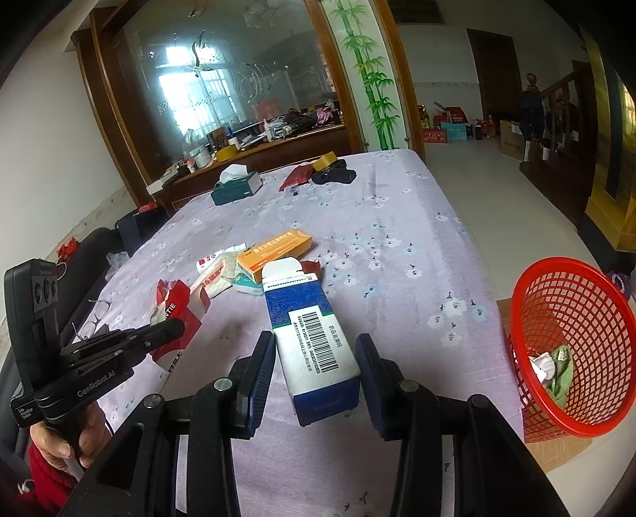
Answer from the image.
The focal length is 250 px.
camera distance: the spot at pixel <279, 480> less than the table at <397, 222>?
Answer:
yes
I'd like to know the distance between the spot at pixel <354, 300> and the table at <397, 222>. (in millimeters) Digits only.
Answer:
171
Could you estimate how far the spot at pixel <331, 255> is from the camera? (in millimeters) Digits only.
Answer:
350
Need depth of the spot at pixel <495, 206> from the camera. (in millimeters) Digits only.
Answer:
1512
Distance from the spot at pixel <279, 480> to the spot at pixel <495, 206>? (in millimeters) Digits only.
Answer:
2148
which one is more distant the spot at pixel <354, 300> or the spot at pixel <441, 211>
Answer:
spot at pixel <441, 211>
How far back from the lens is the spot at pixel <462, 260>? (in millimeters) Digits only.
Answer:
260
